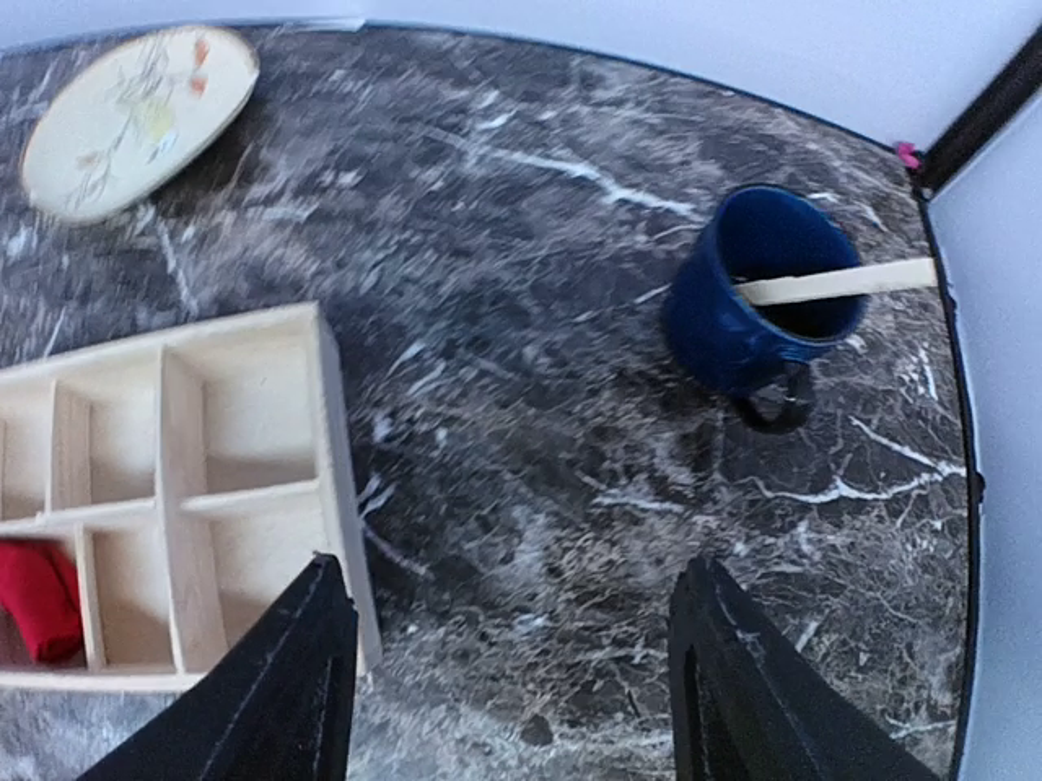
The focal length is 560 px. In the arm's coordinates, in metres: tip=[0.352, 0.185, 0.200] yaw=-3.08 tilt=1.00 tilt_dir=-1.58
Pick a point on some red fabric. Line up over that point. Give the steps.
Red fabric: pixel (38, 576)
Spot straight below the gripper: (467, 603)
Gap right in the picture: about -0.221 m
Gap up in the picture: about -0.014 m, ignoring height (the point only appears above the landing spot because of the viewpoint)
Picture right, in the arm's axes = (cos(yaw), sin(yaw)) = (cos(-3.08), sin(-3.08)) = (-0.998, -0.062)
Picture up, in the arm's axes = (-sin(yaw), cos(yaw)) = (0.062, -0.998)
Move = gap right * picture right + gap up * picture up = -0.221 * (-0.998, -0.062) + (-0.014) * (0.062, -0.998) = (0.220, 0.028) m
New position = tip + move = (0.352, 0.185) + (0.220, 0.028) = (0.572, 0.213) m
Length of the move = sqrt(0.220^2 + 0.028^2) = 0.222 m
Lined up already (within 0.02 m)? 0.222 >= 0.02, so no
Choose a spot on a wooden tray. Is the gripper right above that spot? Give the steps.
Wooden tray: pixel (183, 454)
Spot straight below the gripper: (467, 603)
Gap right in the picture: about -0.137 m
Gap up in the picture: about 0.056 m
Picture right, in the arm's axes = (cos(yaw), sin(yaw)) = (cos(-3.08), sin(-3.08)) = (-0.998, -0.062)
Picture up, in the arm's axes = (-sin(yaw), cos(yaw)) = (0.062, -0.998)
Move = gap right * picture right + gap up * picture up = -0.137 * (-0.998, -0.062) + 0.056 * (0.062, -0.998) = (0.140, -0.047) m
New position = tip + move = (0.352, 0.185) + (0.140, -0.047) = (0.492, 0.138) m
Length of the move = sqrt(0.140^2 + (-0.047)^2) = 0.148 m
Lined up (within 0.02 m)? 0.148 >= 0.02, so no
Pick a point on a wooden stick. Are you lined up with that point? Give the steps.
Wooden stick: pixel (902, 275)
Spot straight below the gripper: (467, 603)
Gap right in the picture: about 0.194 m
Gap up in the picture: about 0.130 m
Picture right, in the arm's axes = (cos(yaw), sin(yaw)) = (cos(-3.08), sin(-3.08)) = (-0.998, -0.062)
Picture up, in the arm's axes = (-sin(yaw), cos(yaw)) = (0.062, -0.998)
Move = gap right * picture right + gap up * picture up = 0.194 * (-0.998, -0.062) + 0.130 * (0.062, -0.998) = (-0.186, -0.142) m
New position = tip + move = (0.352, 0.185) + (-0.186, -0.142) = (0.166, 0.043) m
Length of the move = sqrt((-0.186)^2 + (-0.142)^2) = 0.234 m
Lined up (within 0.02 m)? 0.234 >= 0.02, so no
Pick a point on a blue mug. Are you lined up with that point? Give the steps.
Blue mug: pixel (736, 345)
Spot straight below the gripper: (467, 603)
Gap right in the picture: about 0.120 m
Gap up in the picture: about 0.111 m
Picture right, in the arm's axes = (cos(yaw), sin(yaw)) = (cos(-3.08), sin(-3.08)) = (-0.998, -0.062)
Picture up, in the arm's axes = (-sin(yaw), cos(yaw)) = (0.062, -0.998)
Move = gap right * picture right + gap up * picture up = 0.120 * (-0.998, -0.062) + 0.111 * (0.062, -0.998) = (-0.113, -0.118) m
New position = tip + move = (0.352, 0.185) + (-0.113, -0.118) = (0.239, 0.067) m
Length of the move = sqrt((-0.113)^2 + (-0.118)^2) = 0.163 m
Lined up (within 0.02 m)? 0.163 >= 0.02, so no
